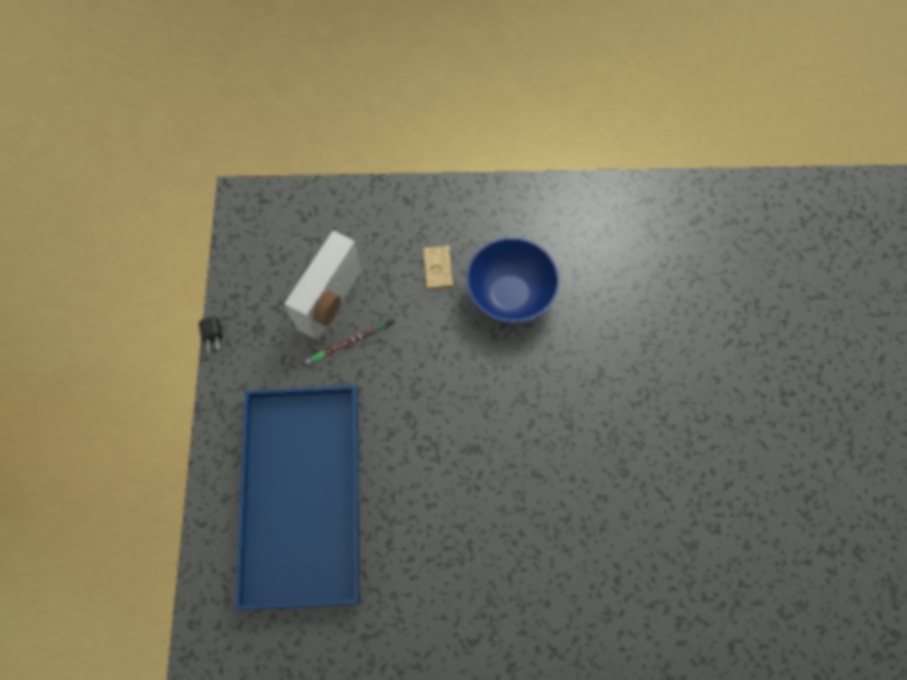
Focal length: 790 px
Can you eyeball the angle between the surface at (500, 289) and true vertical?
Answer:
Around 89 deg
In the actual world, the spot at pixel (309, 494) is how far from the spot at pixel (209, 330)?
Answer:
Around 268 millimetres
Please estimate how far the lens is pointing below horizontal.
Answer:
Around 69 deg
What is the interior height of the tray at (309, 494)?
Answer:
Around 19 millimetres
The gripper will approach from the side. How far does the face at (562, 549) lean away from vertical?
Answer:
Around 90 deg
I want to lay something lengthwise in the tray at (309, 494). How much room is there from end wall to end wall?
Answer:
Around 271 millimetres
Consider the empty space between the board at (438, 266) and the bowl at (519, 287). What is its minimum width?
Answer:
Around 33 millimetres
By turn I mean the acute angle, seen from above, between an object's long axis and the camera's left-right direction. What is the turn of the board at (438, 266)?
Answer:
Around 85 deg
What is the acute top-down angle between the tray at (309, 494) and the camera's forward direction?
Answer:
Around 3 deg
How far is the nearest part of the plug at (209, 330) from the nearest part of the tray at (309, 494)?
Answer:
Around 76 millimetres
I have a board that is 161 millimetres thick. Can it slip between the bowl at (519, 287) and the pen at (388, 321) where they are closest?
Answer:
No
